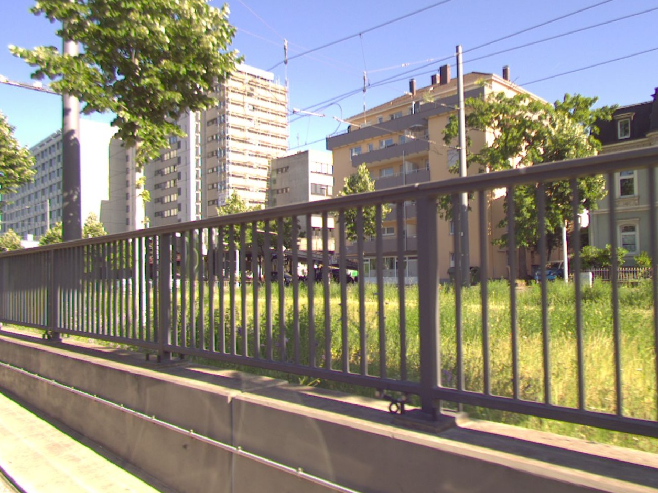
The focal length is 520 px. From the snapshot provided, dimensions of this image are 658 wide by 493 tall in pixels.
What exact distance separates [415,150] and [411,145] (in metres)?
0.56

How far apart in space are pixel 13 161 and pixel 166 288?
45.8 feet

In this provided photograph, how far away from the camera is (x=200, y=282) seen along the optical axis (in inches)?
140

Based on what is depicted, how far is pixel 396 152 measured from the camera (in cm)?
4667

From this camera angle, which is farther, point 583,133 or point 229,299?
point 229,299

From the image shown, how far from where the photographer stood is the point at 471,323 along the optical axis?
21.0ft

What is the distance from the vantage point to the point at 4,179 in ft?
50.9

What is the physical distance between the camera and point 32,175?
15.8 metres

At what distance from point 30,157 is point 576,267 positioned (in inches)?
1147

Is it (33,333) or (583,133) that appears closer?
(33,333)

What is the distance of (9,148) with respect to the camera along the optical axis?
15389 mm

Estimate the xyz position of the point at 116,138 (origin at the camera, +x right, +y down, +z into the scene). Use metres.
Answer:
(-3.16, -1.58, 8.32)

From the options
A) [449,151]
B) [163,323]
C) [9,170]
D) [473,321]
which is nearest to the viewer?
[473,321]

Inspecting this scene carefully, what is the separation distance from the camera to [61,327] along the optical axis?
742 cm

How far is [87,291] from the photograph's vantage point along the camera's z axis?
16.8ft

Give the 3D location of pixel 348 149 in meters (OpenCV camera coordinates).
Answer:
(2.15, -9.70, 53.83)

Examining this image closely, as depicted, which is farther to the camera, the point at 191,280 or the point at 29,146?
the point at 29,146

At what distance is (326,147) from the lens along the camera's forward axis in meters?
55.6

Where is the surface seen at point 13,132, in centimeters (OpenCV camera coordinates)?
(-905, -322, 1642)

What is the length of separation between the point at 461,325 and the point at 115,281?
4017mm

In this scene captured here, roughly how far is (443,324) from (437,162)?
37957mm

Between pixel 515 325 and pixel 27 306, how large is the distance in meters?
6.17

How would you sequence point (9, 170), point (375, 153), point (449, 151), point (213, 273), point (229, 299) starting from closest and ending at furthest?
point (213, 273) < point (9, 170) < point (229, 299) < point (449, 151) < point (375, 153)
